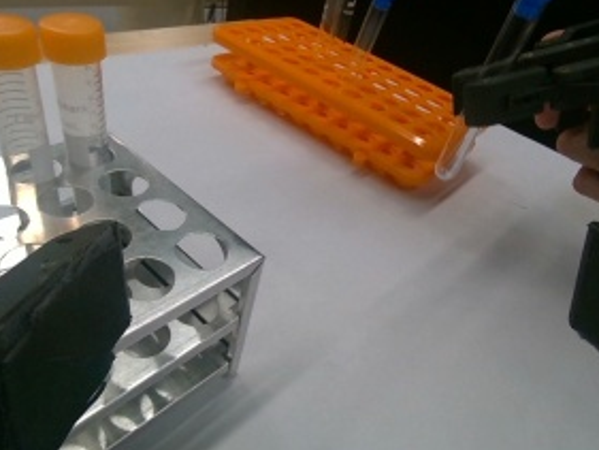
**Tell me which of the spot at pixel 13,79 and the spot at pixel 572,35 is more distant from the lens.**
spot at pixel 572,35

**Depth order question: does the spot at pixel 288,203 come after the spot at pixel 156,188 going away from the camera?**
Yes

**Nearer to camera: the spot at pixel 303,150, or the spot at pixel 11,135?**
spot at pixel 11,135

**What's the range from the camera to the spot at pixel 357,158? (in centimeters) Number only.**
36.6

